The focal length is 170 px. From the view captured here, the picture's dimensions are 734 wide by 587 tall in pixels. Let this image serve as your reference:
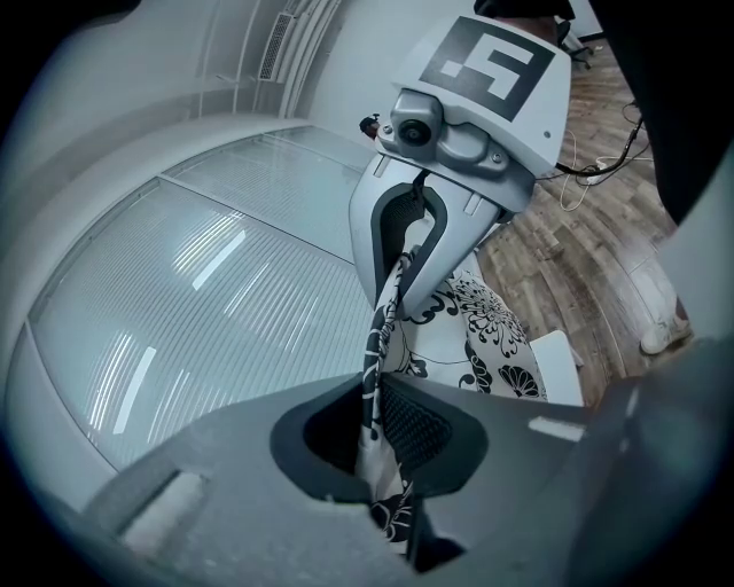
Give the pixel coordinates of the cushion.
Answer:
(482, 338)

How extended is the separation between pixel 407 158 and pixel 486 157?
2.05 inches

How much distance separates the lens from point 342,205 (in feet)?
3.324

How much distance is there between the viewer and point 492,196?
0.284ft

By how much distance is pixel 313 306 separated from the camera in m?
0.625

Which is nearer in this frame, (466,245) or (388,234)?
(466,245)

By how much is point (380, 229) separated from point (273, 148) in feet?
5.692

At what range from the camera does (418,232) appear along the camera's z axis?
1218mm

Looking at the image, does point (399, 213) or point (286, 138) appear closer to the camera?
point (399, 213)

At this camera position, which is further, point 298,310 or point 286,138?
point 286,138

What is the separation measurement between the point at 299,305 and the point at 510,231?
1.599 m

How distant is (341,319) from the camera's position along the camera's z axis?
2.124 ft

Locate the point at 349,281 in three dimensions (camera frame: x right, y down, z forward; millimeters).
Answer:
(-84, -34, 749)

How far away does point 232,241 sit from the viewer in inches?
23.65

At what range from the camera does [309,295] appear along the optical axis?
639 mm

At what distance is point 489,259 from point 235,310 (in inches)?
67.13

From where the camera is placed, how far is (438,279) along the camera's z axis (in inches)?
4.31

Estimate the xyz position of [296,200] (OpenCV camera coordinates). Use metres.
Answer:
(-0.407, -0.505, 0.873)
